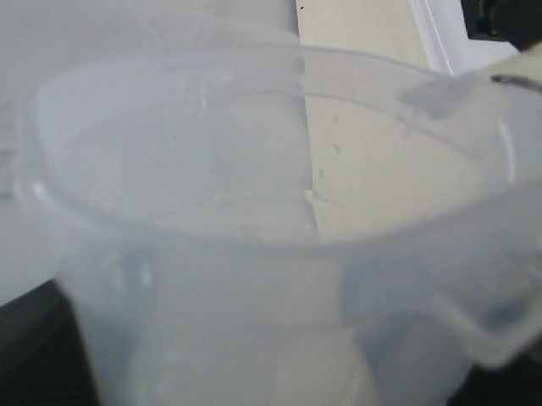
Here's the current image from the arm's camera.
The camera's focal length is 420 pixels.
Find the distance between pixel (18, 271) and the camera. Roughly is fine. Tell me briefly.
Roughly 37 cm.
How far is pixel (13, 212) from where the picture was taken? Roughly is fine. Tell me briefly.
39 cm or so.
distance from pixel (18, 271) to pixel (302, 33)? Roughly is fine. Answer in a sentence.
The distance is about 47 cm.
